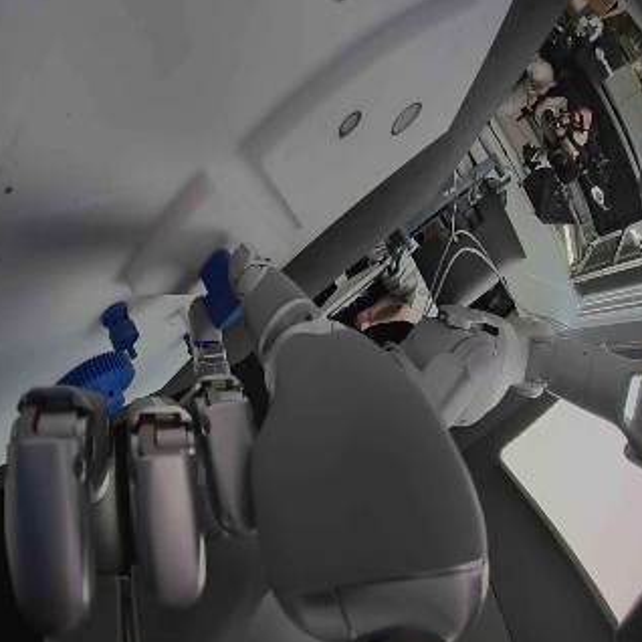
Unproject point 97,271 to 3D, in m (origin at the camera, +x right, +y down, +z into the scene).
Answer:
(-0.080, -0.018, 0.078)

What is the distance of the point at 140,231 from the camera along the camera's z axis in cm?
8.3

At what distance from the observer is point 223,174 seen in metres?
0.09

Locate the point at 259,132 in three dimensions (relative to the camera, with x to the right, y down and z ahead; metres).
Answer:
(-0.020, -0.055, 0.089)

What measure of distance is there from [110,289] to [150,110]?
0.07 m

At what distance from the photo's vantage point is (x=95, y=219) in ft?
0.20

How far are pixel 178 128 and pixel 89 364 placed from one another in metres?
0.12

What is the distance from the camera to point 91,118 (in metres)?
0.04

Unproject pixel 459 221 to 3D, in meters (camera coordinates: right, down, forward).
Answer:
(0.724, -0.425, 1.335)

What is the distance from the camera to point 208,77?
0.190ft

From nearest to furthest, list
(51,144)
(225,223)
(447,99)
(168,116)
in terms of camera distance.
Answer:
(51,144) < (168,116) < (225,223) < (447,99)

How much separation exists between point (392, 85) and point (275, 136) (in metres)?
0.06

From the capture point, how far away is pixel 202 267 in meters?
0.13

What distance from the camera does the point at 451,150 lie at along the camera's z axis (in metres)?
0.32

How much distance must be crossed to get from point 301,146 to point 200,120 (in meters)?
0.04

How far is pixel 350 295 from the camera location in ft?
5.18

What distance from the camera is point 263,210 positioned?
136 millimetres

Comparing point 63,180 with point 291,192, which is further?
point 291,192

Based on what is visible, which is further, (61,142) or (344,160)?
(344,160)

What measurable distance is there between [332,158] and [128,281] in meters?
0.10

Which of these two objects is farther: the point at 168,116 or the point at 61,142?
the point at 168,116

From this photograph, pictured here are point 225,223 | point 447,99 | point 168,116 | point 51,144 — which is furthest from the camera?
point 447,99

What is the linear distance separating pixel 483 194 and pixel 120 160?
1.60 metres
